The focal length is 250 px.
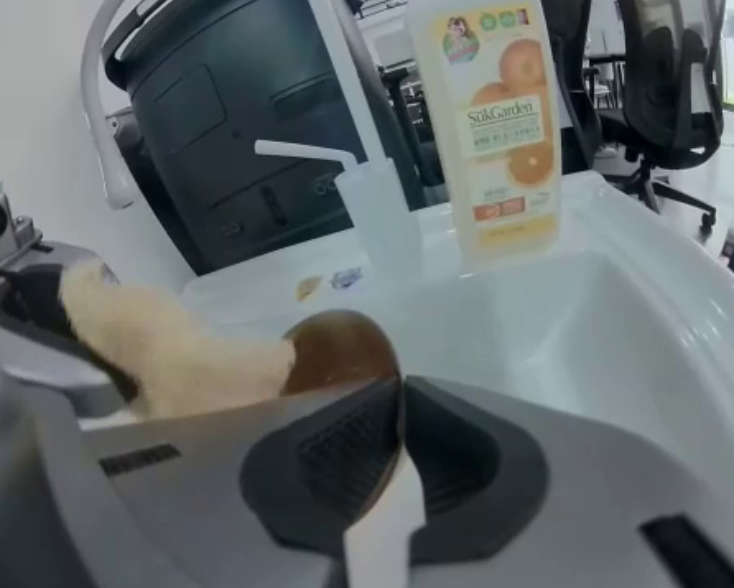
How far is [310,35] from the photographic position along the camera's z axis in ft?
0.946

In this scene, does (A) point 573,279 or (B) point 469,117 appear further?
(A) point 573,279

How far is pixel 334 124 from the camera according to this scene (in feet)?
1.258

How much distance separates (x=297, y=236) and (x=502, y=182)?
1.421 feet

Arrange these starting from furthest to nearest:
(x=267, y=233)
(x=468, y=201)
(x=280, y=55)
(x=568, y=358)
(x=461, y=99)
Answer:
(x=267, y=233), (x=280, y=55), (x=568, y=358), (x=468, y=201), (x=461, y=99)

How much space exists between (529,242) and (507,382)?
0.165m

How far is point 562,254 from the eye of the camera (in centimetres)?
18.0

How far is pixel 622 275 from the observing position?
0.439ft

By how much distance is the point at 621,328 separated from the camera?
0.140 m

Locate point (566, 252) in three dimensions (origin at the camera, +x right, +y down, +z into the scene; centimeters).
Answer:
(17.9, -3.3, 17.8)

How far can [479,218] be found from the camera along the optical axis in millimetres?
182

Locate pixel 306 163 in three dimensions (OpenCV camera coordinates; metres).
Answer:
(-0.118, -0.235, 0.421)

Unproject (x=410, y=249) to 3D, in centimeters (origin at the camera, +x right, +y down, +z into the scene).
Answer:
(4.2, -4.3, 23.5)

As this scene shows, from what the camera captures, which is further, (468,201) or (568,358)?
(568,358)

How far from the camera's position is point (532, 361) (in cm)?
24.4

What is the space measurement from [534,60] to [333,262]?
292 mm

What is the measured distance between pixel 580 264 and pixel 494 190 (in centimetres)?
11.2

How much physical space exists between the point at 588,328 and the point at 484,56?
250 mm

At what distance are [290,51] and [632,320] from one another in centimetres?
57.6

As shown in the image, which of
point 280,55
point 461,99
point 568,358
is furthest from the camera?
point 280,55

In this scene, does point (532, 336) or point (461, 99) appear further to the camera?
point (532, 336)

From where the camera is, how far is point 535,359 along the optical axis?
0.794 feet

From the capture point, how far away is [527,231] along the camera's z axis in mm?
179
